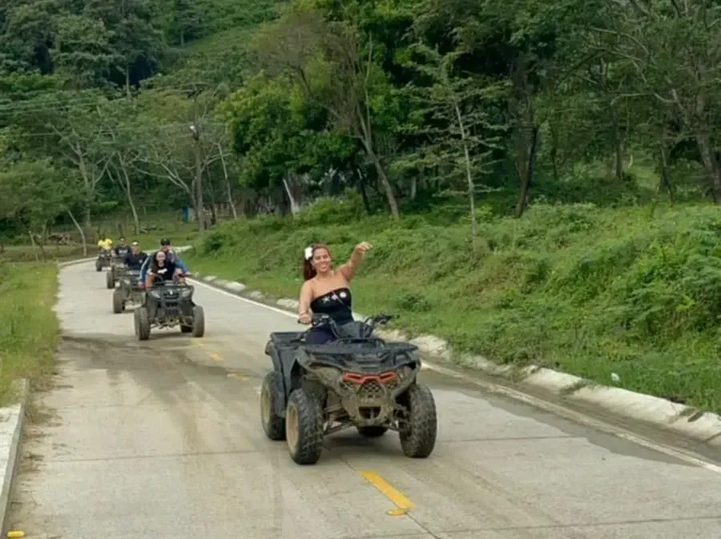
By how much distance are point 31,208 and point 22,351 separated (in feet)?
184

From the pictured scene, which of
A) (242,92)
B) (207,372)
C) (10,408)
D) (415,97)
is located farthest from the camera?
(242,92)

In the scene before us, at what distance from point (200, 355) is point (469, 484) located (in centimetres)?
1037

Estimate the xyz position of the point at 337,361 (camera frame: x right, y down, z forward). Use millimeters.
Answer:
(-192, 776, 9711)

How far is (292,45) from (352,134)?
4.23 metres

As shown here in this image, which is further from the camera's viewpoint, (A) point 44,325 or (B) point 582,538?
(A) point 44,325

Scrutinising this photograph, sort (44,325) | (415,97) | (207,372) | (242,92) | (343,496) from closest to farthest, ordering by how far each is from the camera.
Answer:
(343,496) → (207,372) → (44,325) → (415,97) → (242,92)

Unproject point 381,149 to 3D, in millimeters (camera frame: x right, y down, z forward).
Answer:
(870, -4923, 47250)

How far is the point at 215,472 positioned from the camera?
9.53 meters

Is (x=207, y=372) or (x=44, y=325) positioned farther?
(x=44, y=325)

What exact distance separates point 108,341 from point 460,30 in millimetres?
21681

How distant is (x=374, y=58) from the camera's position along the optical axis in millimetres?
44781

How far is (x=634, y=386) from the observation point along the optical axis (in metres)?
12.7

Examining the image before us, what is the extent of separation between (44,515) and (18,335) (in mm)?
12015

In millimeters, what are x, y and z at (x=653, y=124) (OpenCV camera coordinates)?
(10449, -5174, 41156)

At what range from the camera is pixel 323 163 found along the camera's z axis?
48.5m

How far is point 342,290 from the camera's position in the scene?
1109cm

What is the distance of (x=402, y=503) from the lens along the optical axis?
8.33 m

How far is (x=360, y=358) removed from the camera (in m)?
9.73

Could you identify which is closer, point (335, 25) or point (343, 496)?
point (343, 496)

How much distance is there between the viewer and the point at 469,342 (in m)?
17.2

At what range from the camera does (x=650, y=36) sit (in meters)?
34.8

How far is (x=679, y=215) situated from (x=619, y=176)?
28.2 m
